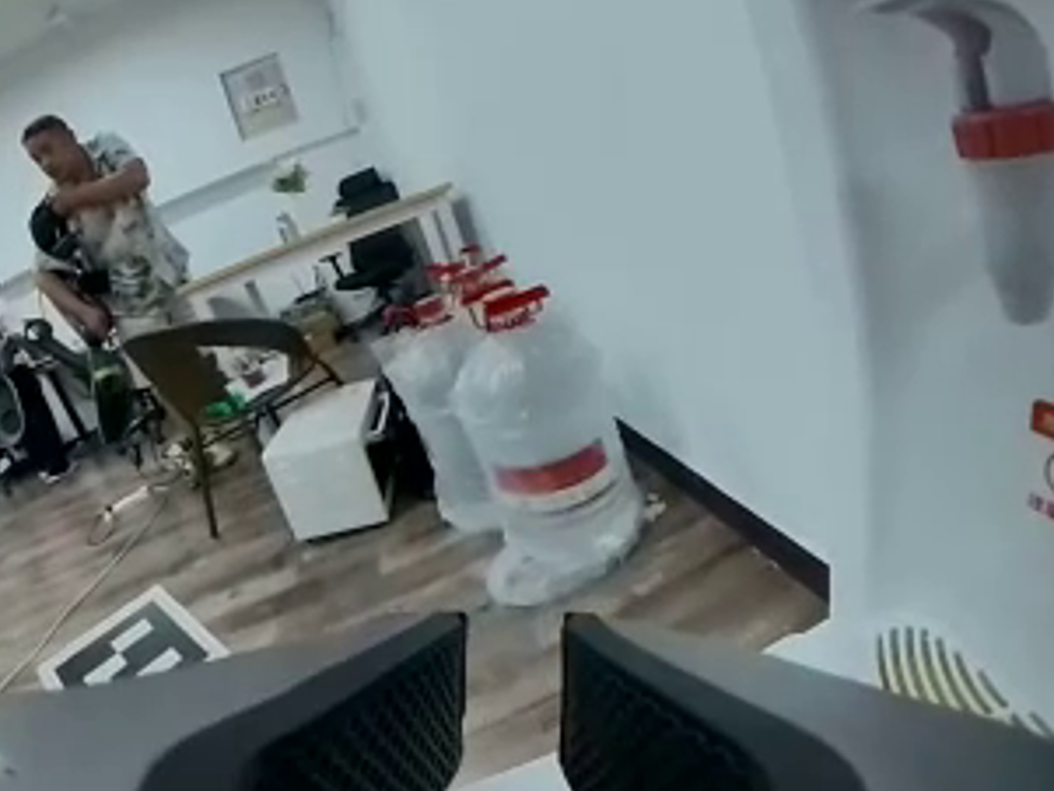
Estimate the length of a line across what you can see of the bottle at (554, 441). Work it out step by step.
True size ≈ 23.2 cm
Opposite edges: (478, 456), (615, 430)
Size in the image = √((615 − 478)² + (456 − 430)²) = 139 px
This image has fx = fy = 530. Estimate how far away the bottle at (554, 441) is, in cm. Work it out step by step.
Depth = focal length × true size ÷ size in the image = 530 × 23.2 ÷ 139 = 88.5 cm
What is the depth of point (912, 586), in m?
0.189
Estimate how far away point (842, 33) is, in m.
0.127
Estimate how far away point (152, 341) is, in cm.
115.6
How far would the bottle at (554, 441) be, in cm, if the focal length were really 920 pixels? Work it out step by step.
Depth = focal length × true size ÷ size in the image = 920 × 23.2 ÷ 139 = 153.6 cm
